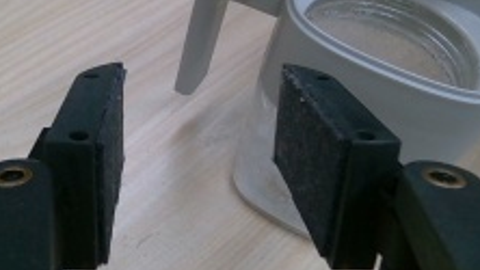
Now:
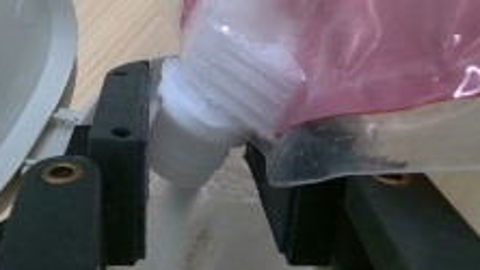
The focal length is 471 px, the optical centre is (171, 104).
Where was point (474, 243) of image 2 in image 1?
on the gripper
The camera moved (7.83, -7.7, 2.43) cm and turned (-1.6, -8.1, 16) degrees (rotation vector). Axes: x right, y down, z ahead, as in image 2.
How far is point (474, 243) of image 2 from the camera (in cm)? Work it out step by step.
In image 1: it moves with the camera, so can't triangulate
Depth by eye ≈ 6.3 cm
